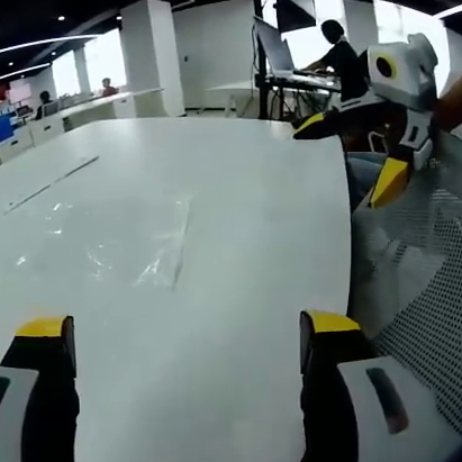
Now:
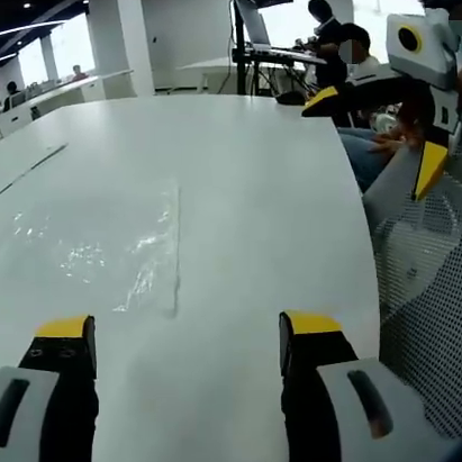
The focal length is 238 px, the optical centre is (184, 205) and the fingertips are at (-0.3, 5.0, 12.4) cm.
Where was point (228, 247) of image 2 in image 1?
[227, 251]
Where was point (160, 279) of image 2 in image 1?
[166, 275]
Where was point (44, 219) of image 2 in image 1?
[73, 221]
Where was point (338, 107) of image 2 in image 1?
[324, 131]
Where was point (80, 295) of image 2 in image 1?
[99, 284]
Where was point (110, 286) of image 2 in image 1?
[124, 280]
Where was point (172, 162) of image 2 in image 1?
[189, 178]
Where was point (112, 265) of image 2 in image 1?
[129, 262]
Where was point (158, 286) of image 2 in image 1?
[164, 280]
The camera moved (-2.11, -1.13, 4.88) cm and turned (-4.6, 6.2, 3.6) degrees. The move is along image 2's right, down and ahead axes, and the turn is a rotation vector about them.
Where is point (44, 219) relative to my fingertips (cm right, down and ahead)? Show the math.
Match in image 1: (73, 221)
Lens distortion: too large to triangulate
Estimated depth ≈ 28.0 cm
Right of the camera ≈ -18.8 cm
Down from the camera ≈ 1.9 cm
Offset = (right, down, depth) - fingertips = (-18.8, 1.9, 28.0) - (-0.3, 5.0, 12.4) = (-18.5, -3.1, 15.6) cm
Between the fingers? no
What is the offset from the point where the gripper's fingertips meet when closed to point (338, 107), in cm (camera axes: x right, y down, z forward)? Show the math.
Match in image 1: (324, 131)
Lens distortion: too large to triangulate
Estimated depth ≈ 19.2 cm
Right of the camera ≈ 16.0 cm
Down from the camera ≈ -10.1 cm
Offset = (right, down, depth) - fingertips = (16.0, -10.1, 19.2) - (-0.3, 5.0, 12.4) = (16.3, -15.1, 6.8) cm
Between the fingers? no
